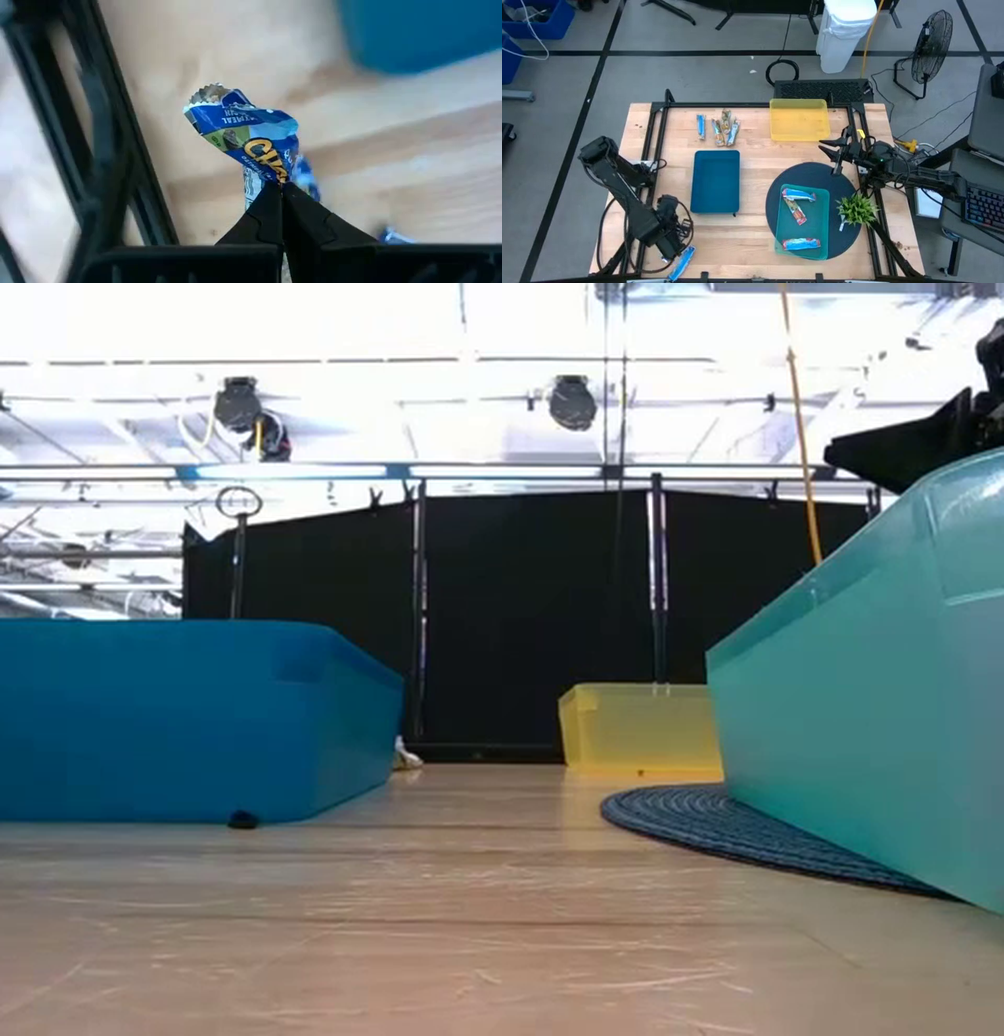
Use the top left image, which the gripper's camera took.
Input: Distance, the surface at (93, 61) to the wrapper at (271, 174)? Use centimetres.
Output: Estimated: 21 centimetres.
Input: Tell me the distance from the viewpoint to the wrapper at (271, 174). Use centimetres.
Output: About 10 centimetres from the camera.
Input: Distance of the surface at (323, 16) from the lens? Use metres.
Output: Roughly 0.20 metres.
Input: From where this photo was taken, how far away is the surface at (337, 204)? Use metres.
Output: Close to 0.22 metres.
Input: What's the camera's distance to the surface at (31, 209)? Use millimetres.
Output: Approximately 285 millimetres.
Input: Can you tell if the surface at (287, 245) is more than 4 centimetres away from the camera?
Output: Yes
